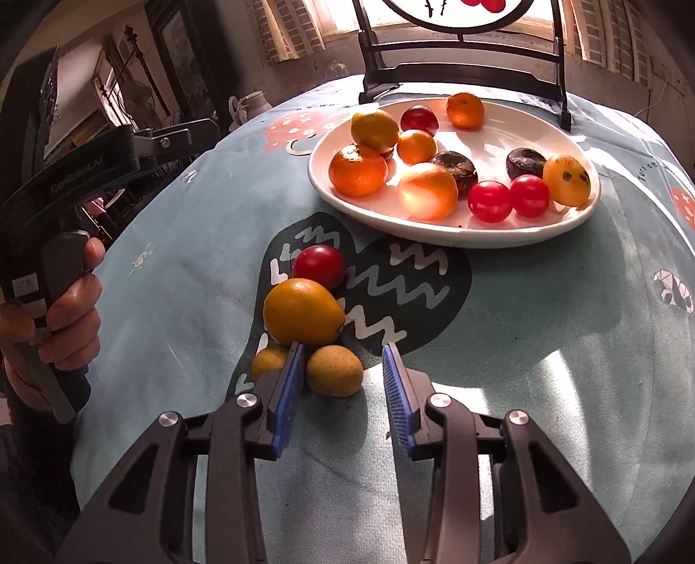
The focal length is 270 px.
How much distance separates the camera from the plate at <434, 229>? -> About 0.12m.
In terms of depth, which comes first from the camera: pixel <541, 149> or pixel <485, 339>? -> Pixel <485, 339>.
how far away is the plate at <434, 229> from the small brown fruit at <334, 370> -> About 0.08m.
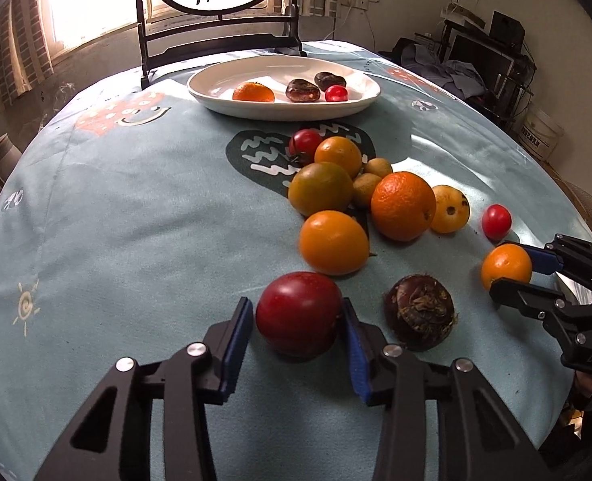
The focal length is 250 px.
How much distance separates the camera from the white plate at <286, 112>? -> About 0.21m.
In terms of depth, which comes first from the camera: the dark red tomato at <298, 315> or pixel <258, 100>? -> The dark red tomato at <298, 315>.
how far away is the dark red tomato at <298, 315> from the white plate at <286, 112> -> About 0.19m.
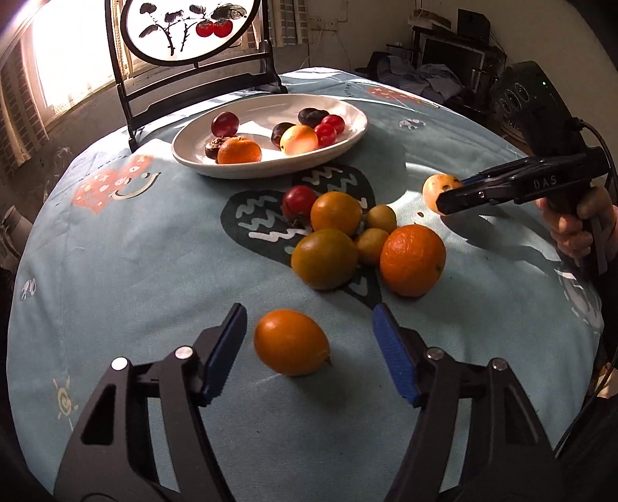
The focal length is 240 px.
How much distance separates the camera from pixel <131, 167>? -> About 0.28m.
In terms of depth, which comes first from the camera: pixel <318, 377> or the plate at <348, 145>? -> Pixel <318, 377>.
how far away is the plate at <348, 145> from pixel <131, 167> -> About 0.32m.
